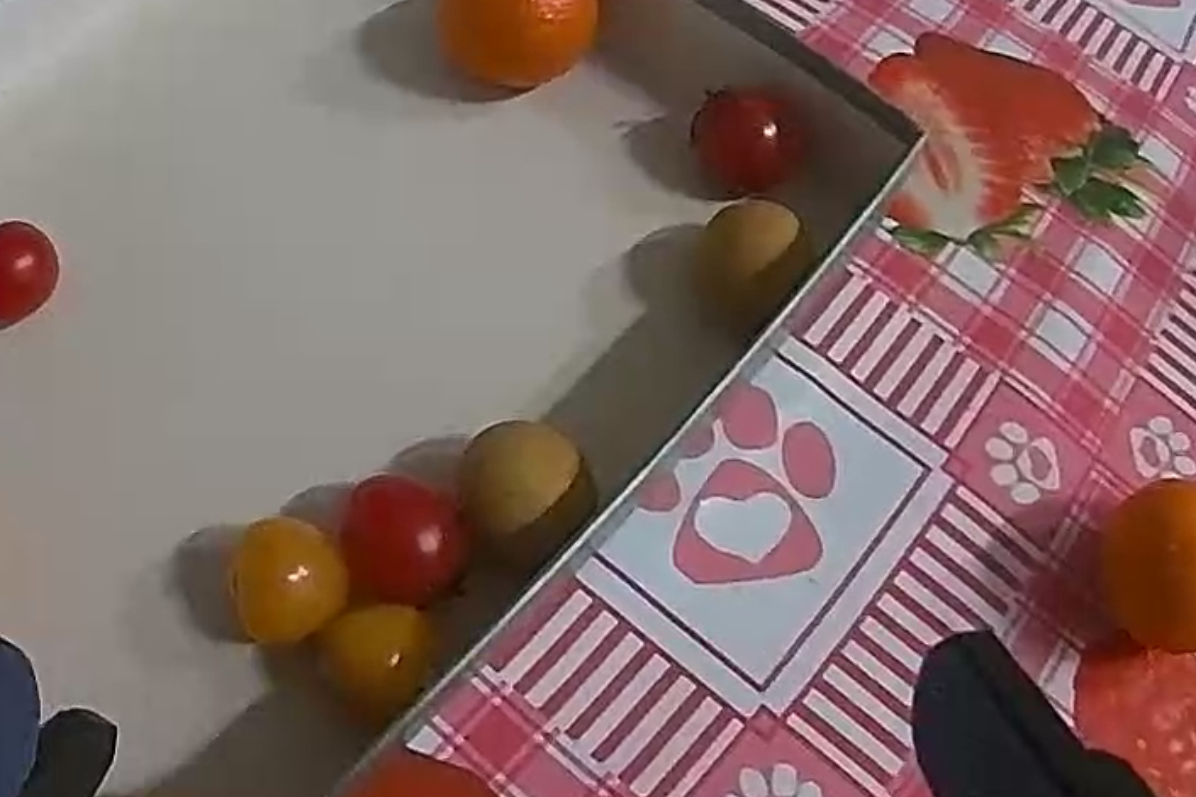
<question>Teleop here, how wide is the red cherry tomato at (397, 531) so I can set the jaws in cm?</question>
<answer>roughly 2.4cm</answer>
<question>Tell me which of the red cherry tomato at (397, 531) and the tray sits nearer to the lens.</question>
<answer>the red cherry tomato</answer>
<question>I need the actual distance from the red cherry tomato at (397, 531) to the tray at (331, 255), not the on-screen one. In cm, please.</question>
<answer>roughly 7.9cm</answer>
